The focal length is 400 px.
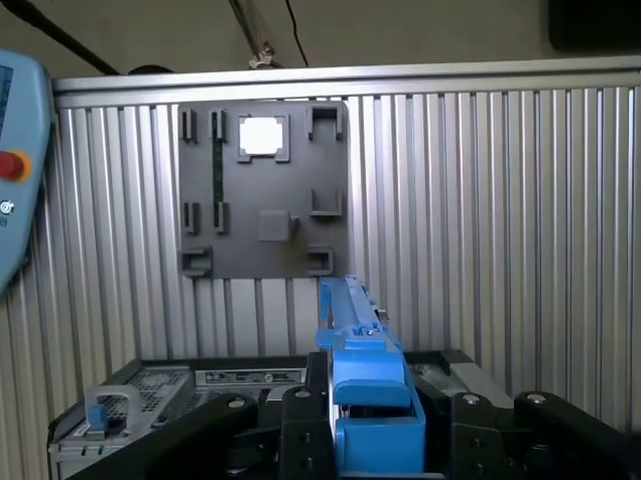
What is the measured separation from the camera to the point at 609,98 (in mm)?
501

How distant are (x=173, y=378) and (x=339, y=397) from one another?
0.416 metres

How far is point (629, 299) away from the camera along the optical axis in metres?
0.509

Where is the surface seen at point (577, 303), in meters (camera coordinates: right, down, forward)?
(0.331, 0.082, 0.508)

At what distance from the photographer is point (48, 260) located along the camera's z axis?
49.2 cm

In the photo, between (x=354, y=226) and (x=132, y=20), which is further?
(x=132, y=20)

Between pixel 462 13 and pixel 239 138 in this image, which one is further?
pixel 462 13

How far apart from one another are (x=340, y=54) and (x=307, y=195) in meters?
0.968

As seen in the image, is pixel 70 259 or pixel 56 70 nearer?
pixel 70 259

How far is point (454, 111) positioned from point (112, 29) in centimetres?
124.4

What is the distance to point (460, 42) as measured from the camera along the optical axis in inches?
51.13

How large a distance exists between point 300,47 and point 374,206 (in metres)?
0.971

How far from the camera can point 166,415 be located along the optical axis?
0.385 metres

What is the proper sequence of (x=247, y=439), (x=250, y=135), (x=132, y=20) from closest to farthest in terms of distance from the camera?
(x=247, y=439) < (x=250, y=135) < (x=132, y=20)

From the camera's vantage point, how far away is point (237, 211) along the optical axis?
491mm

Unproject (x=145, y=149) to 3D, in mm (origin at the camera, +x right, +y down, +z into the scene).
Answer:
(-217, -113, 496)

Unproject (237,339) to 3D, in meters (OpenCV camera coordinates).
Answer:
(-0.105, 0.126, 0.501)

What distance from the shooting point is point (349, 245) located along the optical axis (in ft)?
1.634

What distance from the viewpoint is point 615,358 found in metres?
0.513

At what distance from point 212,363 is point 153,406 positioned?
0.323ft

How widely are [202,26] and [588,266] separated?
4.186 feet

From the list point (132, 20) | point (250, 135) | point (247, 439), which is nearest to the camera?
point (247, 439)

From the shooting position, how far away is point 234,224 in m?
0.491
